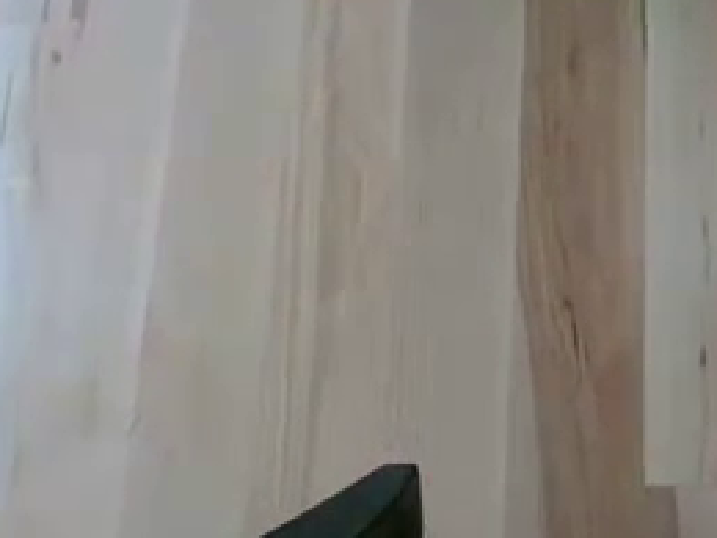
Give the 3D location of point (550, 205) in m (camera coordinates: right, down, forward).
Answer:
(0.066, -0.022, 0.305)

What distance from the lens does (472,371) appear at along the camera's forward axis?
11.68 inches

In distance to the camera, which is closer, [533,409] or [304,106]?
[533,409]

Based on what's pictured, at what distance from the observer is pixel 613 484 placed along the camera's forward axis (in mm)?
268

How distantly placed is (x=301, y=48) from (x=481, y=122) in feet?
0.259

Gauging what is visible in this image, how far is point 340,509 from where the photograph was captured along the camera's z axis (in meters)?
0.092

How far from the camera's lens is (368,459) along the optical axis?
0.986 feet

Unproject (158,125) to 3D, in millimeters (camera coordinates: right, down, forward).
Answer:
(-73, -53, 372)

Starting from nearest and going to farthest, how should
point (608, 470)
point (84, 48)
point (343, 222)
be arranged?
point (608, 470), point (343, 222), point (84, 48)

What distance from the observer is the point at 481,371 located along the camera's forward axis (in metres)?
0.296

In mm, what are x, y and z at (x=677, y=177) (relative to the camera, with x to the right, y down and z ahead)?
(107, -32, 291)

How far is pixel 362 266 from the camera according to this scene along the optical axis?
32.3 centimetres

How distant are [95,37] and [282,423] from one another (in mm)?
180

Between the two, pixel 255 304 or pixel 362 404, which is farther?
pixel 255 304

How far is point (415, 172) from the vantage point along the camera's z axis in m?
0.327

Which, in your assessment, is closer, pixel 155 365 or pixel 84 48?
pixel 155 365

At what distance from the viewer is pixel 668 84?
0.303 metres

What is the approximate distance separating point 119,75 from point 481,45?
0.144m

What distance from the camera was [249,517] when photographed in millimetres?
310

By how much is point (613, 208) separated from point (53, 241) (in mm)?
211

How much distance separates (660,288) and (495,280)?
56mm

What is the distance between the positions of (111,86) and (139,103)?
0.015m

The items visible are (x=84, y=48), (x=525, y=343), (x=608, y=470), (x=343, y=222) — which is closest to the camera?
(x=608, y=470)
